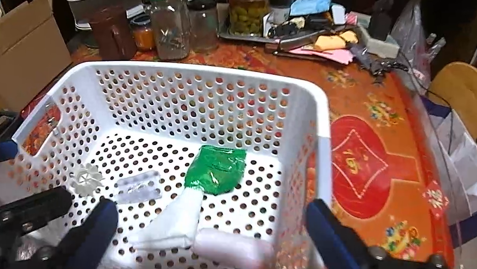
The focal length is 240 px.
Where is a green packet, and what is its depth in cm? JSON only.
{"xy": [216, 167], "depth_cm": 28.5}
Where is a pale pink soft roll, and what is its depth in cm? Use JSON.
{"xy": [234, 250], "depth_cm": 21.0}
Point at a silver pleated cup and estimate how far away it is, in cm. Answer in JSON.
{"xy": [86, 177], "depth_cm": 30.1}
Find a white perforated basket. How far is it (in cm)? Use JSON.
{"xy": [190, 76], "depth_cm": 25.6}
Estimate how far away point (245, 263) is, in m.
0.204
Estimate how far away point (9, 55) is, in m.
0.358
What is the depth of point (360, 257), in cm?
6.8
